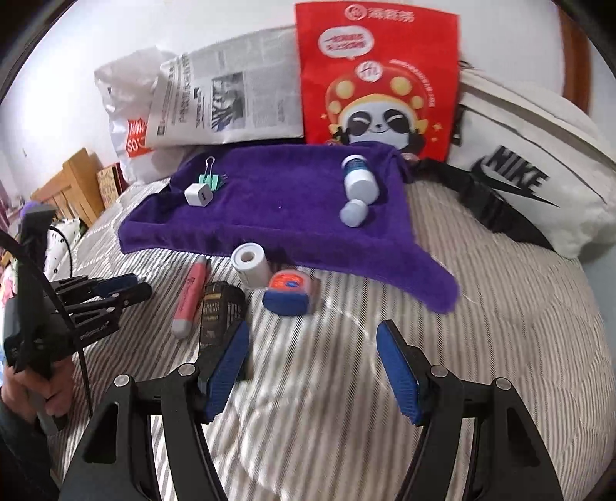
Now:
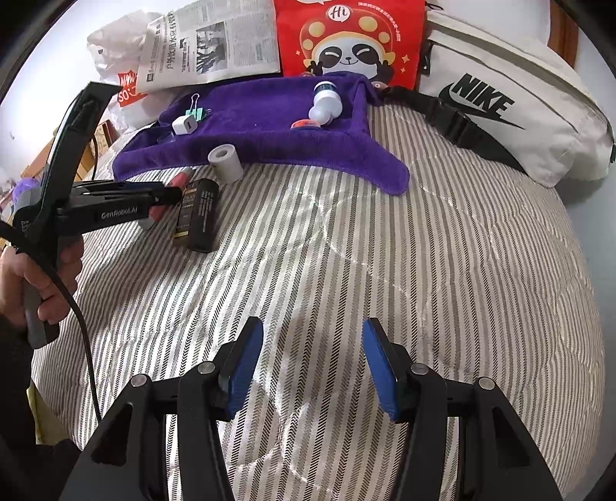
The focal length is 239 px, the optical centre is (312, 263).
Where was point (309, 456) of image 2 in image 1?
out of view
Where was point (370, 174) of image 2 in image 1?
[417, 289]
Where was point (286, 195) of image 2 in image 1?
[326, 315]
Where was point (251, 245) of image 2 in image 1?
[292, 379]
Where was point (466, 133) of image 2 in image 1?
[501, 217]
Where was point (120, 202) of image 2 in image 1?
moved
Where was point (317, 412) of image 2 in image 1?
out of view
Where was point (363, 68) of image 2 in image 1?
[393, 138]
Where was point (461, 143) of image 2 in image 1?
[496, 227]
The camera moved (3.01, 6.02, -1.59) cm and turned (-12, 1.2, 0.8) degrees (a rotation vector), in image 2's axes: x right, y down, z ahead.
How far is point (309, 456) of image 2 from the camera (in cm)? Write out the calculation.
Same point in image 1: out of view, so can't triangulate
Depth by eye ≈ 10.3 cm
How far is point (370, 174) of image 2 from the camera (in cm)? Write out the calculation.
Same point in image 1: (417, 289)
Lens distortion: too large to triangulate
Depth by eye ≈ 19.7 cm
